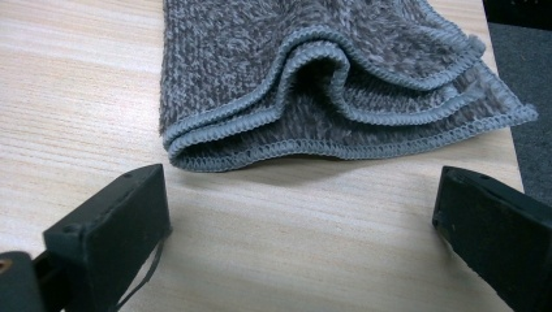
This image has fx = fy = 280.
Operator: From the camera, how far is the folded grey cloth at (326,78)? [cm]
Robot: 8.7 cm.
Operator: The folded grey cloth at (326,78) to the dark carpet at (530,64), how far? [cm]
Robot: 130.9 cm.
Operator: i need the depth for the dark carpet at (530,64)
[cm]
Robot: 99.9 cm.
